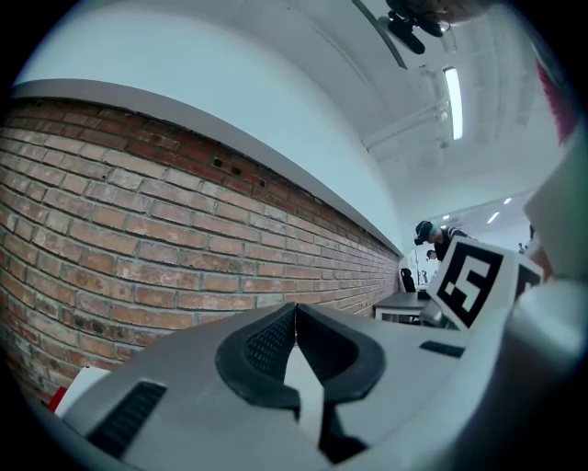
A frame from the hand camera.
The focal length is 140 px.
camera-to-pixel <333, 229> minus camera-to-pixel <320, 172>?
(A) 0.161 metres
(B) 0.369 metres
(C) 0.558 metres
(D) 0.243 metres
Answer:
(D) 0.243 metres
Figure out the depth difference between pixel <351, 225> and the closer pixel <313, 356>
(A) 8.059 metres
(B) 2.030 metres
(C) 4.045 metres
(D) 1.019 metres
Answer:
(D) 1.019 metres
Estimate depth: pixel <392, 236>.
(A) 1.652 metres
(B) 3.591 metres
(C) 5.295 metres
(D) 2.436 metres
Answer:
(A) 1.652 metres
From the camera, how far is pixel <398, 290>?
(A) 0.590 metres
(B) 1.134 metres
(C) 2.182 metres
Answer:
(C) 2.182 metres
